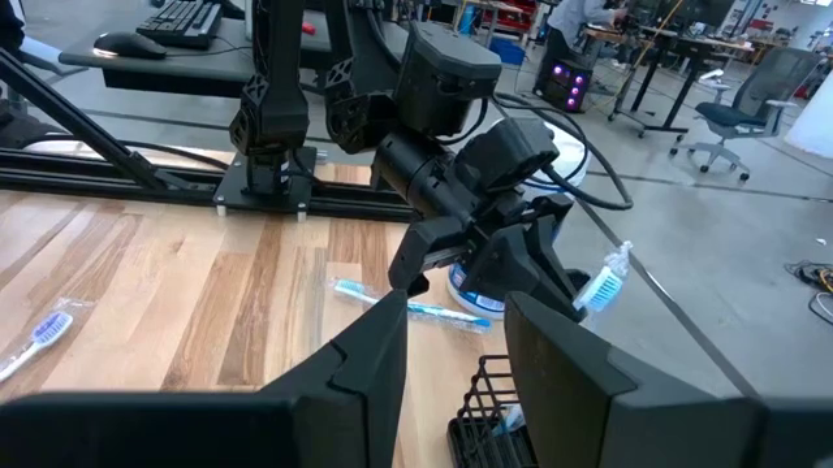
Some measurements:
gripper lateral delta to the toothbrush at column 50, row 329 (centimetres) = left by 33.4
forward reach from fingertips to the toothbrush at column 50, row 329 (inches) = 8.6
